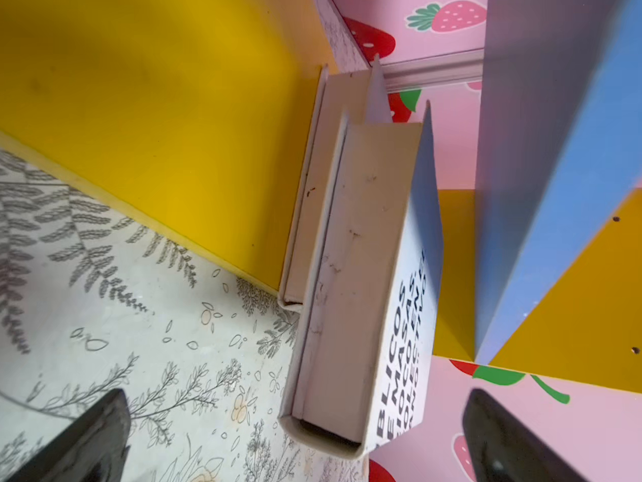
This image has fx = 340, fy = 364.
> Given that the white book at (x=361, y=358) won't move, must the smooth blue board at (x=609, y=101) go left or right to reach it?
Left
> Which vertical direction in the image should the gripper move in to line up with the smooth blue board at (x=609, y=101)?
Up
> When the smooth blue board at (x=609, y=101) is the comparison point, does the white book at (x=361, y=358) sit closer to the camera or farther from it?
Farther
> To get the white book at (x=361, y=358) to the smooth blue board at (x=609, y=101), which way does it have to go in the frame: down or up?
Up
